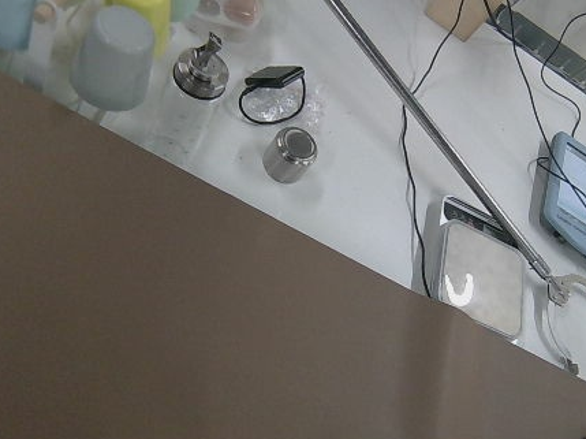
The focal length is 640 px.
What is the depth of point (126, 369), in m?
0.53
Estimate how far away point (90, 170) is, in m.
0.59
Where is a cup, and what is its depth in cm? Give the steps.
Position in the image: (115, 58)
Opposite edges: (101, 109), (127, 8)
Apparent size = √((127 - 101)² + (109 - 8)²) = 104 px
Real size ≈ 10.3 cm
Depth = focal length × real size / apparent size = 640 × 10.3 / 104 = 63.4 cm
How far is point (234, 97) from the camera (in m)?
0.84
